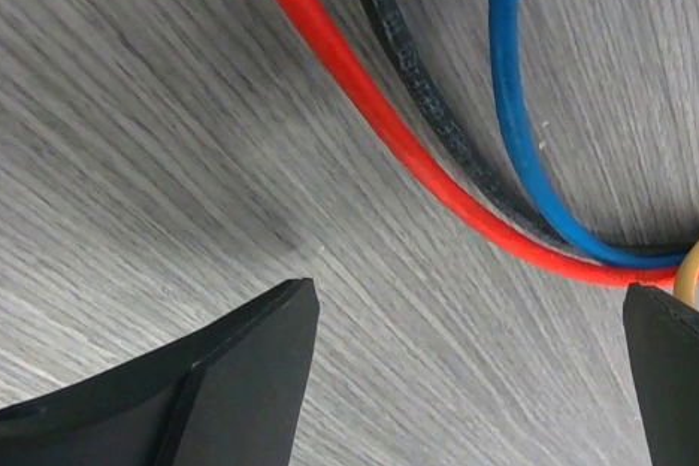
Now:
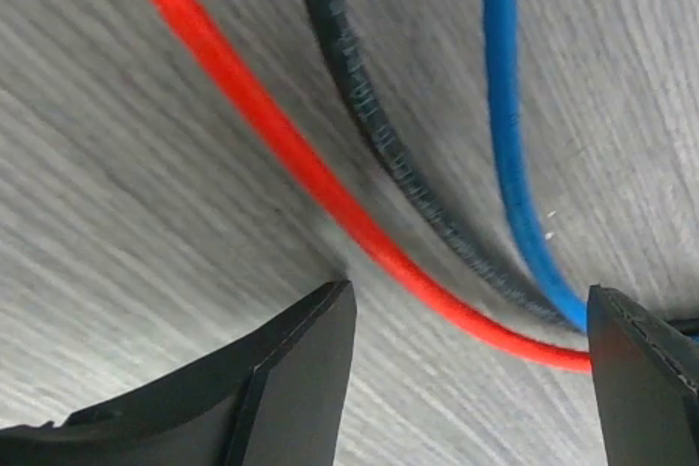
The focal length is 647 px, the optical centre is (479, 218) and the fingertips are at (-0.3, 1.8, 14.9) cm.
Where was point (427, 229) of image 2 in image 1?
[427, 126]
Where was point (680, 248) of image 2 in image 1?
[662, 172]
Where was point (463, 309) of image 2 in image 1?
[466, 206]
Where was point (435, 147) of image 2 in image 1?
[441, 40]
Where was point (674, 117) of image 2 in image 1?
[666, 35]
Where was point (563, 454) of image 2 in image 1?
[539, 373]
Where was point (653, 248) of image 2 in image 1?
[637, 169]
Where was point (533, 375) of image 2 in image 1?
[517, 289]
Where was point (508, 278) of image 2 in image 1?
[500, 186]
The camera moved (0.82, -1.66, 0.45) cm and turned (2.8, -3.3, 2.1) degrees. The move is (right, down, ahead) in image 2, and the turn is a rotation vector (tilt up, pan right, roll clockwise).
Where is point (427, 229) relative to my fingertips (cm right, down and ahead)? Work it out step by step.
Match in image 1: (427, 126)
Lens distortion: small
Without the rotation = (427, 126) rotated by (-2.8, 3.3, -2.1) degrees = (462, 160)
Shift in y = 160 - 229 = -69 px
Pixels from centre = 160 - 218 = -58 px
Depth = (focal length × move down - pixels from centre × move ahead) / shift = (647 × (-1.66) - (-58) × 0.45) / (-69) = (-1074.02 - (-26.1)) / (-69) = -1047.92 / (-69) = 15.2 cm
Right of the camera = (x - centre x) × depth / focal length = (427 - 479) × 15.2 / 647 = -1.2 cm
Down from the camera = (y - centre y) × depth / focal length = (229 - 218) × 15.2 / 647 = 0.3 cm
Offset = (right, down, depth) - fingertips = (-1.2, 0.3, 15.2) - (-0.3, 1.8, 14.9) = (-0.9, -1.5, 0.3) cm
Would the fingertips close on that exact spot? maybe
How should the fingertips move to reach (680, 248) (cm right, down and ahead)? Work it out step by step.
Match in image 1: (662, 172)
Lens distortion: small
Without the rotation = (662, 172) rotated by (-2.8, 3.3, -2.1) degrees = (701, 196)
Shift in y = 196 - 248 = -52 px
Pixels from centre = 196 - 218 = -22 px
Depth = (focal length × move down - pixels from centre × move ahead) / shift = (647 × (-1.66) - (-22) × 0.45) / (-52) = (-1074.02 - (-9.9)) / (-52) = -1064.12 / (-52) = 20.5 cm
Right of the camera = (x - centre x) × depth / focal length = (680 - 479) × 20.5 / 647 = 6.4 cm
Down from the camera = (y - centre y) × depth / focal length = (248 - 218) × 20.5 / 647 = 1.0 cm
Offset = (right, down, depth) - fingertips = (6.4, 1.0, 20.5) - (-0.3, 1.8, 14.9) = (6.7, -0.8, 5.6) cm
Would the fingertips close on that exact spot? no
